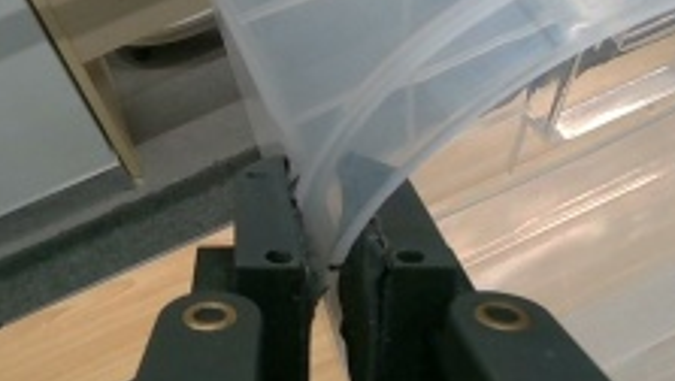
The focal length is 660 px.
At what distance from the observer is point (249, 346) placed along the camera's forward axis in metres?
0.069

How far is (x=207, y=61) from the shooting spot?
182.3 cm

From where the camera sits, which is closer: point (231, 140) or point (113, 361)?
point (113, 361)

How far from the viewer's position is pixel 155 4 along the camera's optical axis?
1318mm

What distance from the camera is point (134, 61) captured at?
191.3cm

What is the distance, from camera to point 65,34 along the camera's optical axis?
1255 mm

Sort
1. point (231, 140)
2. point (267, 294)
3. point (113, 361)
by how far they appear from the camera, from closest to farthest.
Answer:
point (267, 294) < point (113, 361) < point (231, 140)

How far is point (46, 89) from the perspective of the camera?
4.197 feet

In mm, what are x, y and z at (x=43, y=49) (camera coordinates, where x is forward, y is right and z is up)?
(1233, -582, 280)

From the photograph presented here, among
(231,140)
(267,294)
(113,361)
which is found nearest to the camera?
(267,294)

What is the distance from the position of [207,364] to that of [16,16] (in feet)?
4.298

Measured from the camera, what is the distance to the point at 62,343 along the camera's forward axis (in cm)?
41.8

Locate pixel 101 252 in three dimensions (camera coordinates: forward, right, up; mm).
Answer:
(1374, -512, -135)

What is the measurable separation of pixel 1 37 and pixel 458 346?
132.9cm

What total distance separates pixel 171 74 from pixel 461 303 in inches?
72.55

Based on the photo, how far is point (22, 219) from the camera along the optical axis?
141.1 centimetres

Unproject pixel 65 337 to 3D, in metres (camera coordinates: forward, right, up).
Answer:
(0.422, -0.182, -0.099)

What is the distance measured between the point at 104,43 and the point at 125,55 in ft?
2.184

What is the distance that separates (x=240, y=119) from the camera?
5.275 feet

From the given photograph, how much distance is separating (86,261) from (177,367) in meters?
1.405

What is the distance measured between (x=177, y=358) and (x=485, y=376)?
0.102ft

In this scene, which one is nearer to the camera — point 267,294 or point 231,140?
point 267,294
